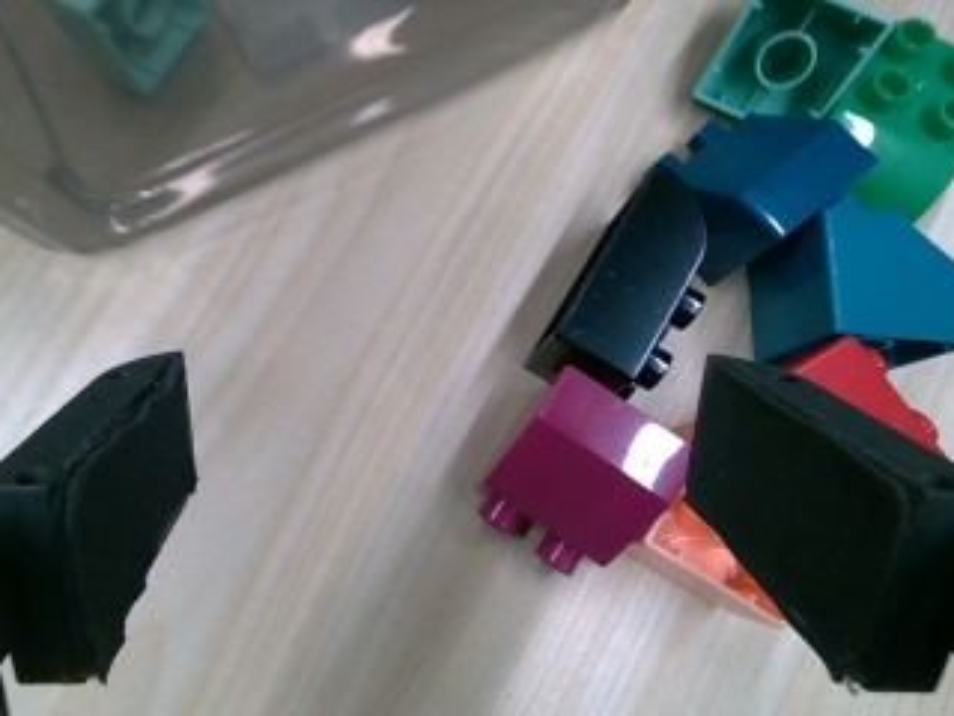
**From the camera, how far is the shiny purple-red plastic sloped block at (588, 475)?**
About 5.2 inches.

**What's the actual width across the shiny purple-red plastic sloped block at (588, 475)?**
About 1.2 inches.

